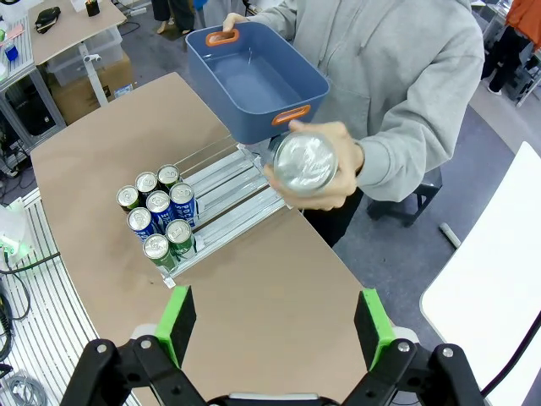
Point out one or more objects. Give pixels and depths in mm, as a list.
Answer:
- empty blue plastic bin [254,82]: 600 mm

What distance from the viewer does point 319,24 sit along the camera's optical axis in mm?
582

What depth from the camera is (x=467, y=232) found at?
6.135 ft

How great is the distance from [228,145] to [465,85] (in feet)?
2.079

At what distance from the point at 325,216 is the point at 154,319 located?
652 mm

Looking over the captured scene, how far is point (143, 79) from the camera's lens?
214.2 centimetres

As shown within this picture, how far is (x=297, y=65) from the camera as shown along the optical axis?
0.561 metres

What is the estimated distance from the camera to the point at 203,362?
0.604 meters

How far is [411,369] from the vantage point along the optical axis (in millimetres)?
85

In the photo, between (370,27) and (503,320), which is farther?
(503,320)

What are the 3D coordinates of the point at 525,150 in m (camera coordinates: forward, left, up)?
(1.060, -1.223, 0.282)

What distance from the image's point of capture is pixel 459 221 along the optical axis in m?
1.902

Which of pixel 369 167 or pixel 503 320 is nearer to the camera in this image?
pixel 369 167

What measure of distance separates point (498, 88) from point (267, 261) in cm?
368.4

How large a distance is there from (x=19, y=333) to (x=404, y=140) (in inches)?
44.87

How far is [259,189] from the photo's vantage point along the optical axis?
79.8 centimetres

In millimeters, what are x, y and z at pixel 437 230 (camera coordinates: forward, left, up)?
(1851, -1143, -138)

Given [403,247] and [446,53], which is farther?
[403,247]
